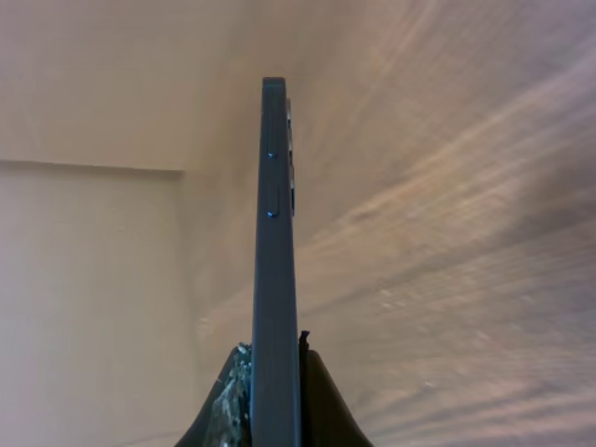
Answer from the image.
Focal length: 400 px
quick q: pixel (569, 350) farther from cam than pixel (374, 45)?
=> No
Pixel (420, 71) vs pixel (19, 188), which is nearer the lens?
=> Pixel (420, 71)
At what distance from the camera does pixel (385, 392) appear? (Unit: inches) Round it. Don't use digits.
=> Fourteen inches
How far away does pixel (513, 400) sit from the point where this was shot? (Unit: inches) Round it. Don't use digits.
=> Ten inches
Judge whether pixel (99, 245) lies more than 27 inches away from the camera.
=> Yes
